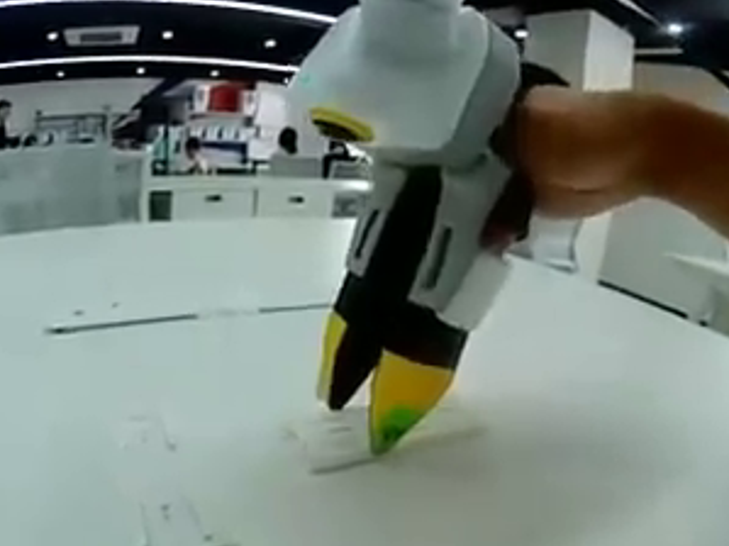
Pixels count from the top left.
Find out if the point at (298, 42) is farther than 100 in from the camera
Format: JSON
Answer: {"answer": true}
How far away does the point at (554, 442) sit from the point where this was shot? Give it in inches. Format: JSON
Answer: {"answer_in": 9.7}
What's the extra depth of the point at (164, 113) beyond the point at (676, 344)? Give it in inches. Format: JSON
Answer: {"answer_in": 198.6}
30 in — is the point at (661, 388) closer than that to the camera? Format: JSON
Answer: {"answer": true}
